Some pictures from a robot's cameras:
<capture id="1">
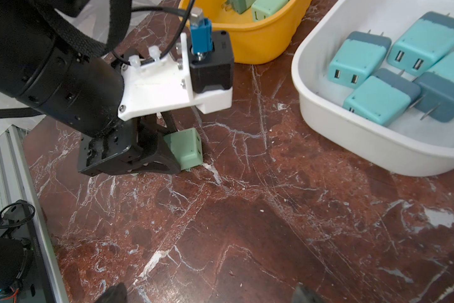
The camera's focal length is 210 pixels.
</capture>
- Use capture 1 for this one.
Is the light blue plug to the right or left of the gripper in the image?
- right
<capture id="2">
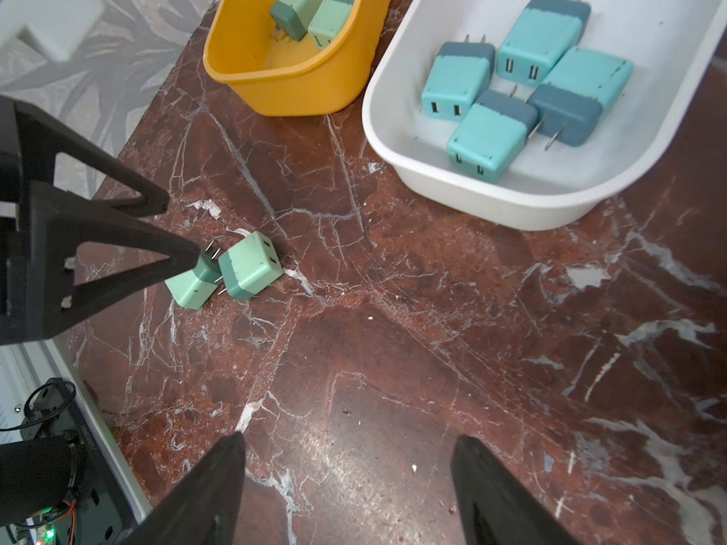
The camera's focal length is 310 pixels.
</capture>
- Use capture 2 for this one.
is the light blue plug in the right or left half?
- right
